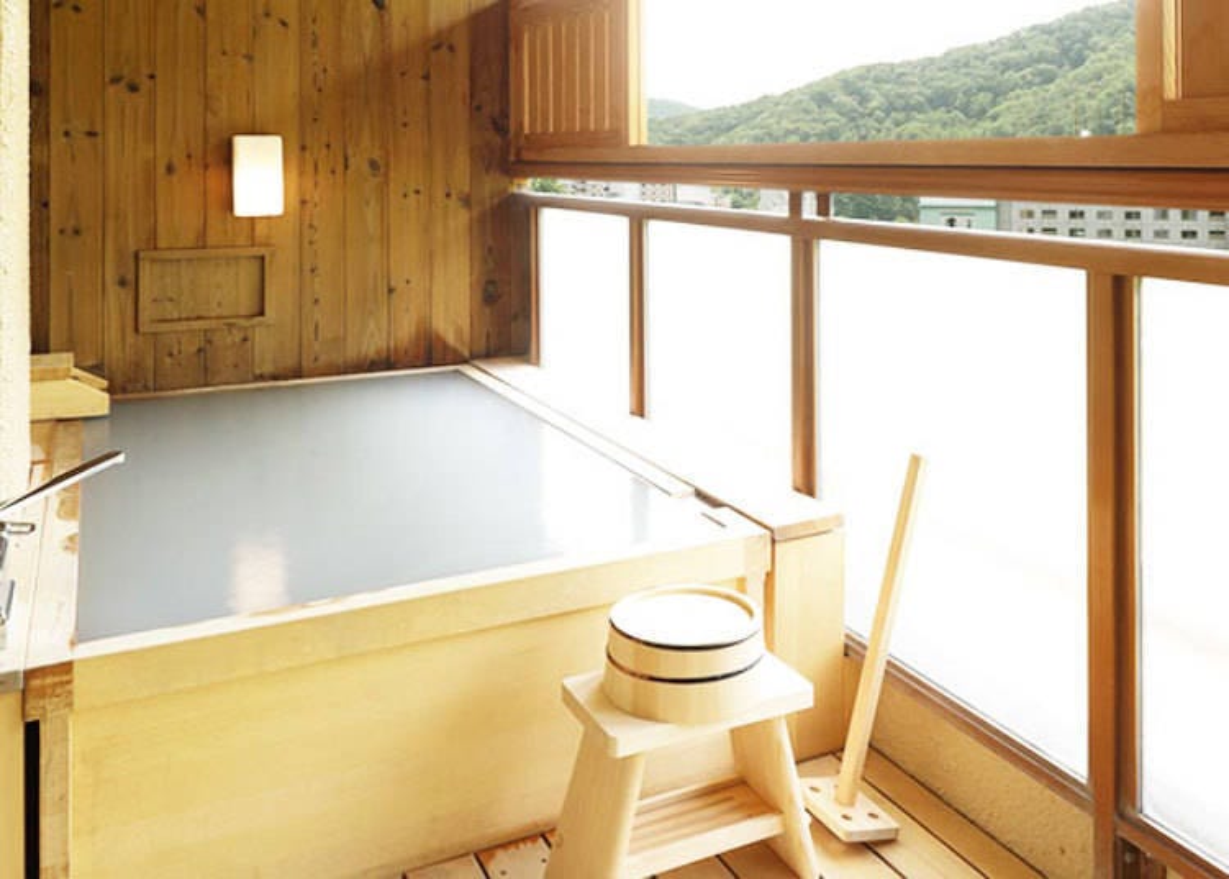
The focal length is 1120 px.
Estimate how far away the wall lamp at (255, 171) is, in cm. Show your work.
Edges: (258, 134), (258, 218)
Actual span ~ 29.7 cm
Apparent span = 218 - 134 = 84 px
Distance from the camera = focal length * actual span / apparent span = 1120 * 29.7 / 84 = 396.0 cm
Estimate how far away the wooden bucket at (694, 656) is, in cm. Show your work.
Edges: (604, 655), (767, 655)
Actual span ~ 25.5 cm
Apparent span = 767 - 604 = 163 px
Distance from the camera = focal length * actual span / apparent span = 1120 * 25.5 / 163 = 175.2 cm
